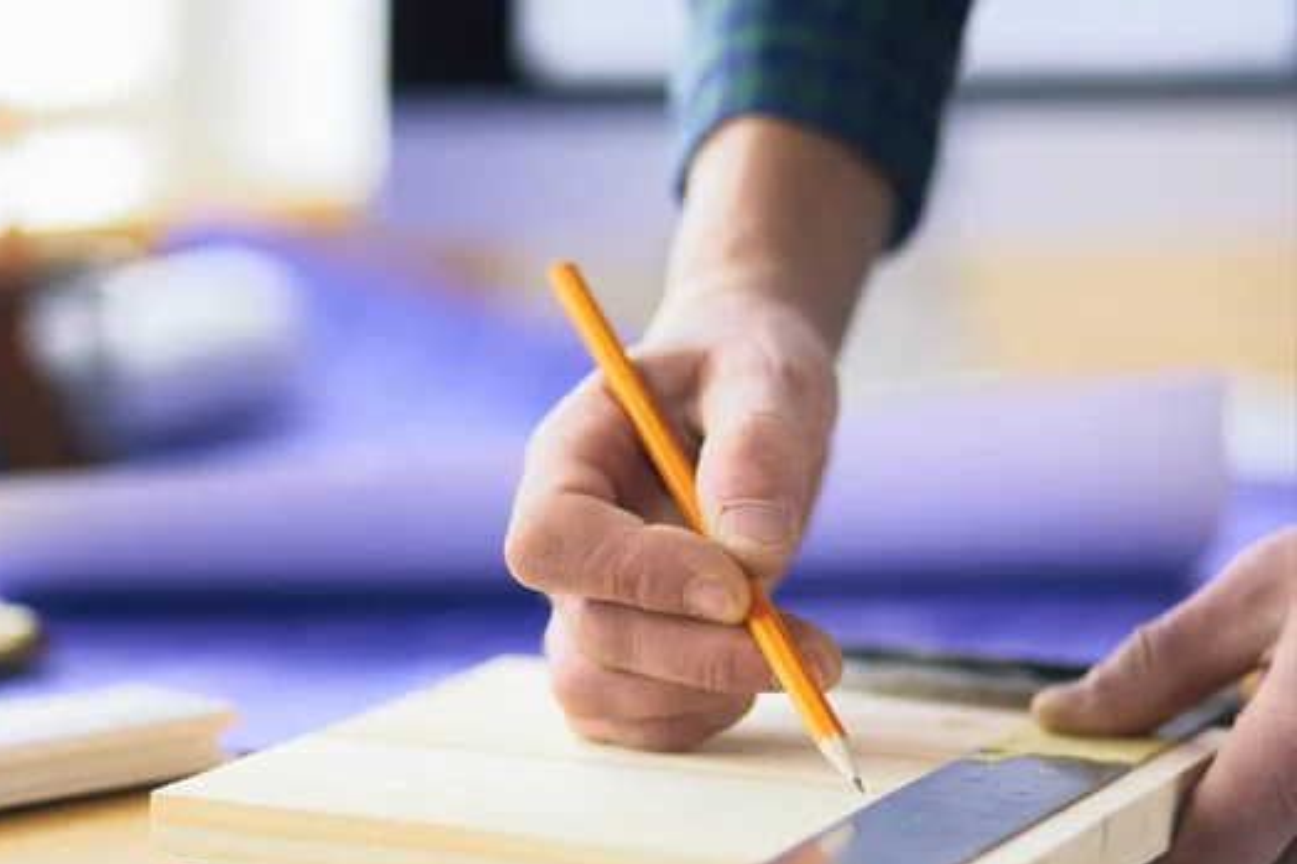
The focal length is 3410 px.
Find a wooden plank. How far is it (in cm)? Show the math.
Position in the image: (637, 815)
Edge pixels: (154, 800), (1172, 823)
Span in the image = sqrt((1172 - 154)^2 + (823 - 800)^2) = 1018 px
Real span: about 25.3 cm
Distance = focal length * real span / span in the image = 3410 * 25.3 / 1018 = 84.7 cm
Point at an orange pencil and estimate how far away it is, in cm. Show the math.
Position in the image: (689, 506)
Edge pixels: (555, 268), (862, 788)
Span in the image = sqrt((862 - 555)^2 + (788 - 268)^2) = 604 px
Real span: about 16.9 cm
Distance = focal length * real span / span in the image = 3410 * 16.9 / 604 = 95.4 cm
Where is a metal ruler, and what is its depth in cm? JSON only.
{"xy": [936, 825], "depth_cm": 81.6}
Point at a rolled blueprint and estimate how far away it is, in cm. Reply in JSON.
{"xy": [464, 491], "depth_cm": 130.1}
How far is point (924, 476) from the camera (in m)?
1.332
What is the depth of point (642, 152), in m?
1.548
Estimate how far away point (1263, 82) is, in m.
1.447
